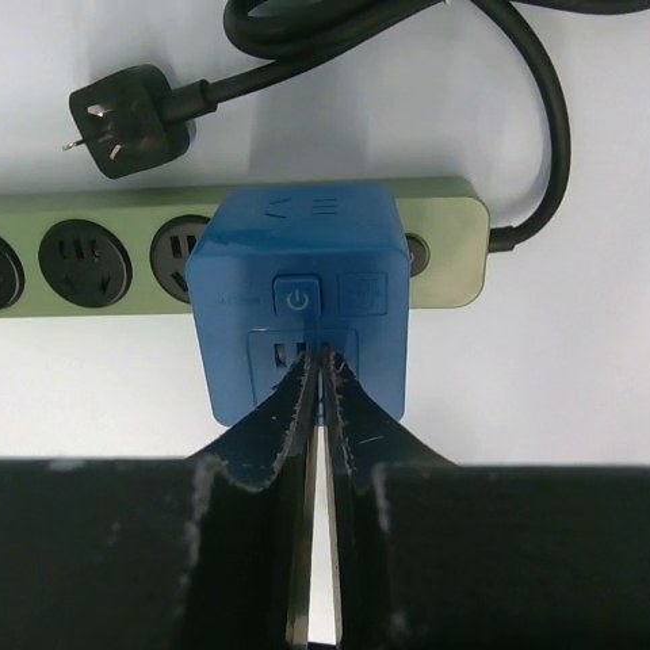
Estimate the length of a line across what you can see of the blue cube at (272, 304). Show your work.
True size ≈ 5.9 cm
Endpoints: (192, 308), (407, 299)
Size in the image = √((407 - 192)² + (308 - 299)²) = 215 px
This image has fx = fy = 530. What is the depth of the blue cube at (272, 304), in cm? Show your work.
Distance from the camera = focal length × true size / size in the image = 530 × 5.9 / 215 = 14.5 cm
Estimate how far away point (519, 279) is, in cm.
23.3
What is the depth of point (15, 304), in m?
0.221
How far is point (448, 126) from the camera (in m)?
0.209
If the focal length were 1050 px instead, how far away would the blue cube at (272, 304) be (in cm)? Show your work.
Distance from the camera = focal length × true size / size in the image = 1050 × 5.9 / 215 = 28.8 cm
